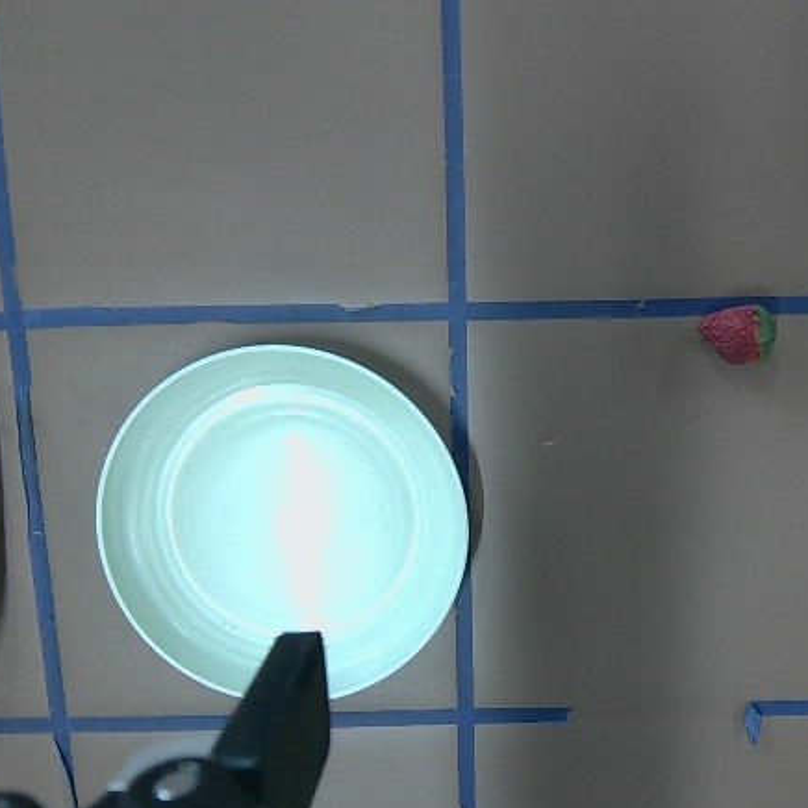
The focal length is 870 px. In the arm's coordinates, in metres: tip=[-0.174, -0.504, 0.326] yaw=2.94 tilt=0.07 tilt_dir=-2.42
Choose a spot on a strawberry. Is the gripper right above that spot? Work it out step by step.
Strawberry: pixel (740, 332)
Going straight down, the gripper lands at: (533, 422)
Error right in the image: about 0.104 m
Error up in the image: about 0.050 m
Image right, in the arm's axes = (cos(yaw), sin(yaw)) = (cos(2.94), sin(2.94)) = (-0.980, 0.200)
Image up, in the arm's axes = (-sin(yaw), cos(yaw)) = (-0.200, -0.980)
Move = error right * image right + error up * image up = 0.104 * (-0.980, 0.200) + 0.050 * (-0.200, -0.980) = (-0.112, -0.028) m
Target = tip + move = (-0.174, -0.504) + (-0.112, -0.028) = (-0.286, -0.532) m
Length of the move = sqrt((-0.112)^2 + (-0.028)^2) = 0.115 m
Lined up (within 0.02 m)? 0.115 >= 0.02, so no
